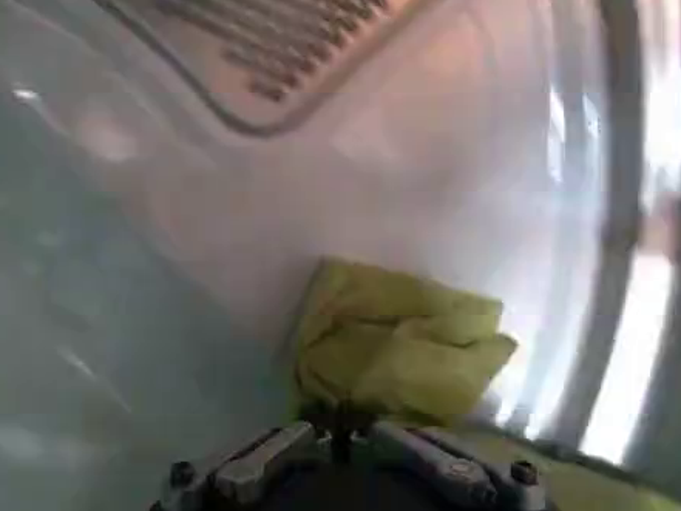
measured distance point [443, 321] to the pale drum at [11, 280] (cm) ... 15.6
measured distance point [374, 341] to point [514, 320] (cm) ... 8.0
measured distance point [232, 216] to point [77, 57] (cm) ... 7.6
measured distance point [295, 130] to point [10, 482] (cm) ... 16.6
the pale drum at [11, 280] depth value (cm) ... 16.8
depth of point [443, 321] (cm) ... 19.6
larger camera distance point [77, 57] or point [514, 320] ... point [514, 320]
